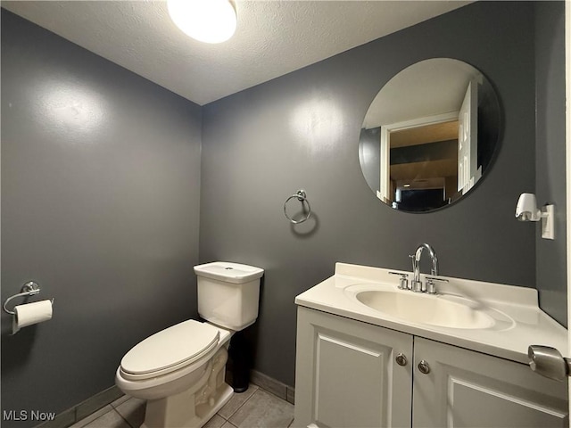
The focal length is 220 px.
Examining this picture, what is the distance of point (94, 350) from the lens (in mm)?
1330

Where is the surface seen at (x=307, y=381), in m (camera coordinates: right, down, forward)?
(0.09, 0.70, 0.90)

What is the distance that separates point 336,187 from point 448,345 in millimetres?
888

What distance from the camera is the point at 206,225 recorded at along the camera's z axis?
74.6 inches

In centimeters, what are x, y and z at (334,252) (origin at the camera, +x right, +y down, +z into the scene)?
(29, 23, 131)

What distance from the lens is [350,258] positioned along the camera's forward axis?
4.14 ft

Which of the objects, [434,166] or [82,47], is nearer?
[434,166]

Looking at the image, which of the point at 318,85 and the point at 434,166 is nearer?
the point at 434,166

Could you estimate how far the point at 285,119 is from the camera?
151cm

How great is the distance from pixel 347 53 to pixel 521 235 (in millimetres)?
1284

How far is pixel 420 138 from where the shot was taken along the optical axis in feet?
3.64

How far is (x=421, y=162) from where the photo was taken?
1105mm

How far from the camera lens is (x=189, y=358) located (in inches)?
43.1

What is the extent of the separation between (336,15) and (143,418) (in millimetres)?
2472

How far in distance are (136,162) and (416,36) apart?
6.12 ft

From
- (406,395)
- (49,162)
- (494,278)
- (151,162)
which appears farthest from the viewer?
(151,162)

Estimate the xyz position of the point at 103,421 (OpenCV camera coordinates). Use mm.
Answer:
(-1056, 1201, 1254)

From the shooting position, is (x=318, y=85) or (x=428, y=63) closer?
(x=428, y=63)

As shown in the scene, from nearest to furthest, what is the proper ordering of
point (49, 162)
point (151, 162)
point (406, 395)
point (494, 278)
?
point (406, 395), point (494, 278), point (49, 162), point (151, 162)

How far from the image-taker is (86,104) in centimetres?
131

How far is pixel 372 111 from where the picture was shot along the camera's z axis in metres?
1.22

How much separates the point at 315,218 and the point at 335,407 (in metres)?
0.90

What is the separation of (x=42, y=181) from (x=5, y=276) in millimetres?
496
